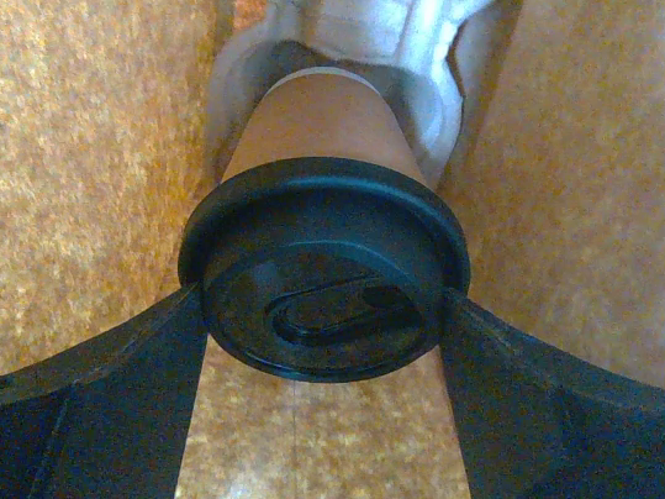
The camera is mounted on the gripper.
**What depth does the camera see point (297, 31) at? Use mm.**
331

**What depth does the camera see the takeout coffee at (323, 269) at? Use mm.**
176

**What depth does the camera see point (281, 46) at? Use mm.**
340

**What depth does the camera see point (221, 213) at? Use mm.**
170

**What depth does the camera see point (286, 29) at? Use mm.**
333

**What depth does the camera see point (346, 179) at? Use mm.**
165

